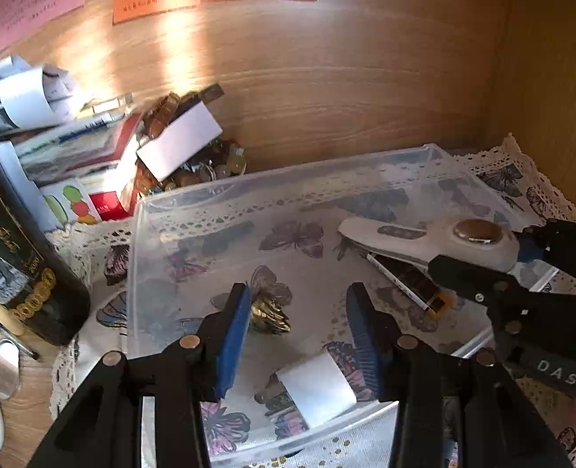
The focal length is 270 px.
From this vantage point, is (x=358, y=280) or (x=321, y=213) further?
(x=321, y=213)

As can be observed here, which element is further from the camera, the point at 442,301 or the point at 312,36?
the point at 312,36

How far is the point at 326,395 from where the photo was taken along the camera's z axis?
0.11 m

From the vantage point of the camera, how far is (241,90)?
257 millimetres

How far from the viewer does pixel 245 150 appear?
307 mm

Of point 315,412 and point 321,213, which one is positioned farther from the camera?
point 321,213

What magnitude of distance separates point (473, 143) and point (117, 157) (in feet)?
1.72

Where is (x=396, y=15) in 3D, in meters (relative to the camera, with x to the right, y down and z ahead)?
(0.125, -0.257, 0.224)

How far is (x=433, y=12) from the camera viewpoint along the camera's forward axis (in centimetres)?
22.1

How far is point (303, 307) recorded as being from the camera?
190 millimetres

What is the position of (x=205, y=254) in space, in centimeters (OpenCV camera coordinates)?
(-7.0, 1.8, 22.4)

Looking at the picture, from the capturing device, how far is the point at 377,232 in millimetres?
198

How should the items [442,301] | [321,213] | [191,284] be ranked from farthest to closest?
[321,213], [191,284], [442,301]

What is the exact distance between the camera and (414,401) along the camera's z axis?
5.0 centimetres

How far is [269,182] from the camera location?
19.6 centimetres

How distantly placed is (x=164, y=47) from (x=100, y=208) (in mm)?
165

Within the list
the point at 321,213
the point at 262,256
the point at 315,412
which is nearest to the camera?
the point at 315,412

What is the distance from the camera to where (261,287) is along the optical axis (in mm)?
202

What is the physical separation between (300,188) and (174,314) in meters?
0.17

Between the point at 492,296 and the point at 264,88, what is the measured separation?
27.7cm

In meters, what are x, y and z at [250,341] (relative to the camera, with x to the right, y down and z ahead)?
(-0.026, 0.072, 0.171)

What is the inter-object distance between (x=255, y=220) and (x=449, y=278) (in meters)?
0.18

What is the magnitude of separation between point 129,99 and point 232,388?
0.903ft
